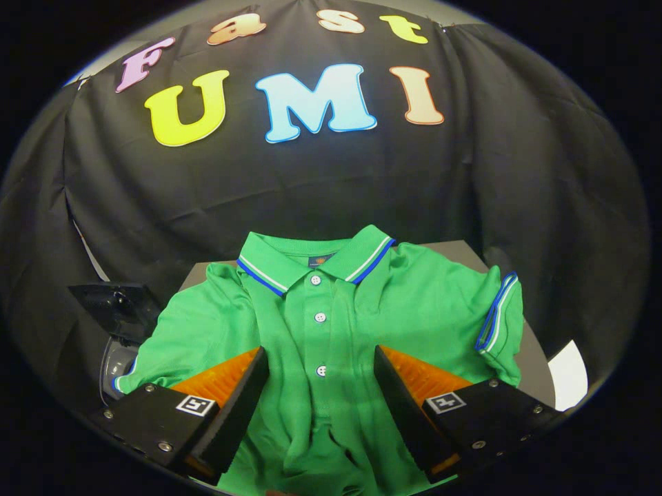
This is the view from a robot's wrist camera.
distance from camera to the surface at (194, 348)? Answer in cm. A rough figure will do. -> 16 cm.
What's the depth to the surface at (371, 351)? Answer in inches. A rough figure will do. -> 6 in.
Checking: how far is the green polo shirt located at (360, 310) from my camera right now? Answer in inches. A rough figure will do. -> 8 in.
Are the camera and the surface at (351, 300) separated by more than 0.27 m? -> No.
